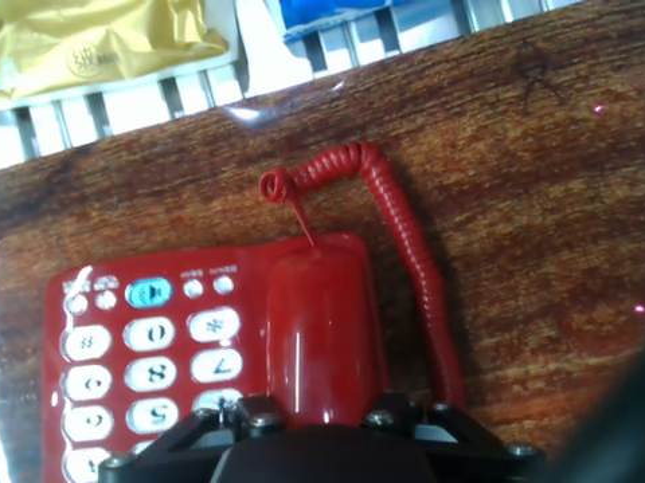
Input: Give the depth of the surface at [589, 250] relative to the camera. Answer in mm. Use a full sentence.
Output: The distance between the lens and the surface at [589, 250] is 310 millimetres.
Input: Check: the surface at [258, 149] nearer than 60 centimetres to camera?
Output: yes
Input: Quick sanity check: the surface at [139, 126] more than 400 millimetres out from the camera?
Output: no
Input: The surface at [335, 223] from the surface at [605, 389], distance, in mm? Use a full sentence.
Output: The surface at [335, 223] and the surface at [605, 389] sit about 161 millimetres from each other.
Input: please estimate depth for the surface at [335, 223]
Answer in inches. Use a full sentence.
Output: The estimated depth of the surface at [335, 223] from the camera is 12.4 inches.
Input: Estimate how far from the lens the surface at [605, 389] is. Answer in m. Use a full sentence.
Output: The distance from the camera to the surface at [605, 389] is 0.308 metres.
